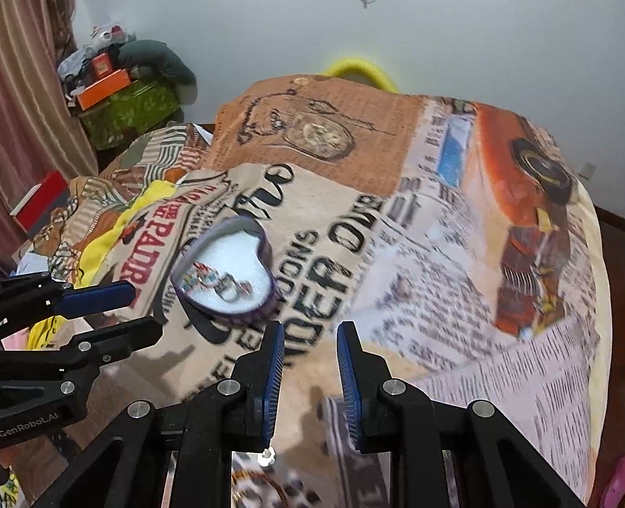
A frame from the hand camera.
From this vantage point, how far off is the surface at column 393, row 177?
42.0 cm.
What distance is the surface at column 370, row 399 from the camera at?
7.6 cm.
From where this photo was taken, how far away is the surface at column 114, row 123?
116.5 cm.
